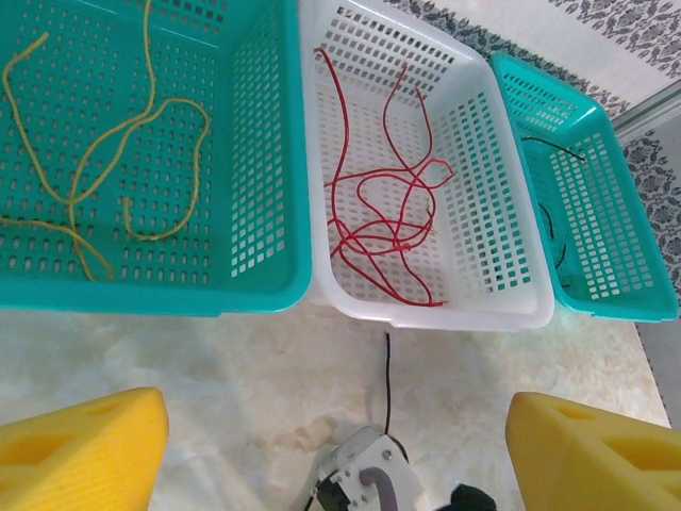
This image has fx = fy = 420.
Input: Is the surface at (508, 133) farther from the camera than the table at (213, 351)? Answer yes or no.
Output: Yes
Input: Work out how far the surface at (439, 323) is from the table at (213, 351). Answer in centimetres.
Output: 18.4
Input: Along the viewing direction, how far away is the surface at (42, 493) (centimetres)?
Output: 5.7
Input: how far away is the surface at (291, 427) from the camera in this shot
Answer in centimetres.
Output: 35.1
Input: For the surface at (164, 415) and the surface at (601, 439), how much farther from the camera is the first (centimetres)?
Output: 2.4
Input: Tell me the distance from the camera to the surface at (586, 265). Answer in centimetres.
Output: 62.4
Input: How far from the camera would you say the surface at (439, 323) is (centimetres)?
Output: 32.9
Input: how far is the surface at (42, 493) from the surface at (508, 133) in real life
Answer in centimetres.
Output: 51.8
